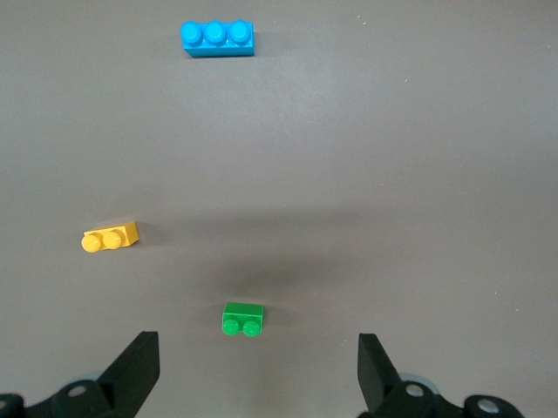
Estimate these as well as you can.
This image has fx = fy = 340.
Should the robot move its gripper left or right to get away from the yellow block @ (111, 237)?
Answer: Right.
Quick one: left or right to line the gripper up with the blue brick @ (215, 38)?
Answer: Left.
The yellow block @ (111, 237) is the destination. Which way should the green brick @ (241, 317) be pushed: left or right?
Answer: Left.
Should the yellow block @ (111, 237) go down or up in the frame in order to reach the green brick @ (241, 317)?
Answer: Down.
